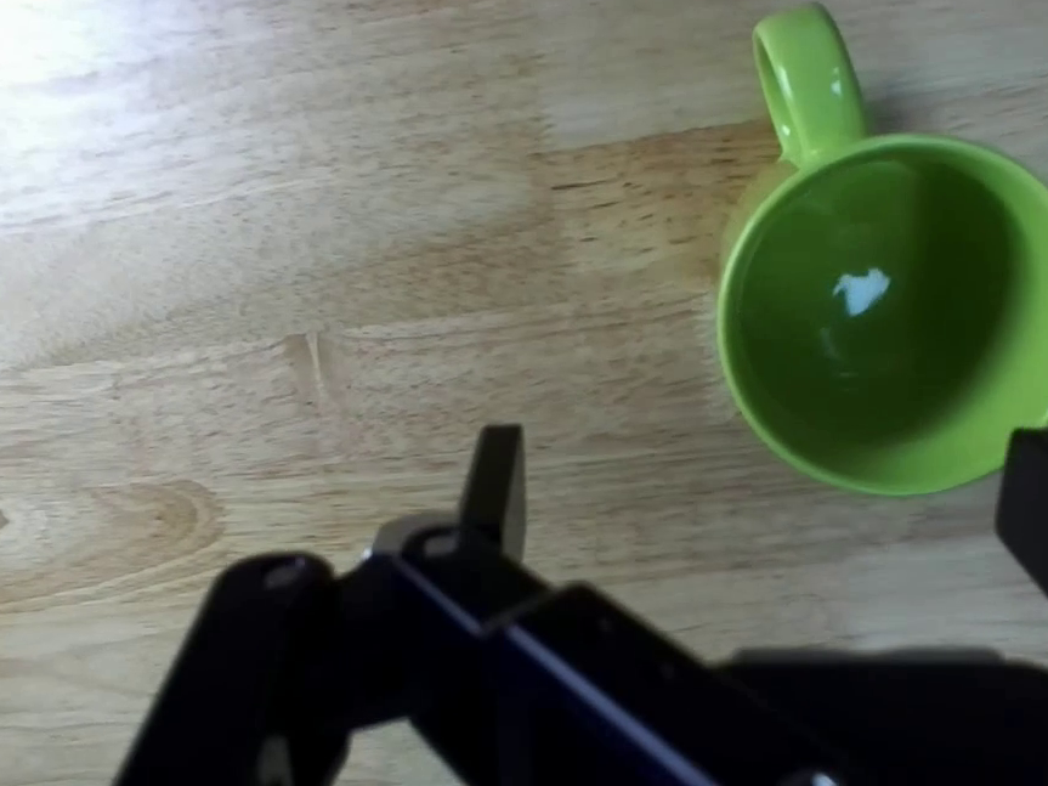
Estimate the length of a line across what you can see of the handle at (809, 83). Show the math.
Physical size ≈ 3.8 cm
Edges: (790, 10), (829, 158)
Size in pixels = √((829 − 790)² + (158 − 10)²) = 153 px
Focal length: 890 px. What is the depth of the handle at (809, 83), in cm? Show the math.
Depth = focal length × physical size ÷ size in pixels = 890 × 3.8 ÷ 153 = 22.1 cm
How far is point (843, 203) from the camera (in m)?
0.286
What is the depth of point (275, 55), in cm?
30.5
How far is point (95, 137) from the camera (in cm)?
32.0
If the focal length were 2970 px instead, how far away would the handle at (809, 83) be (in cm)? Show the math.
Depth = focal length × physical size ÷ size in pixels = 2970 × 3.8 ÷ 153 = 73.8 cm
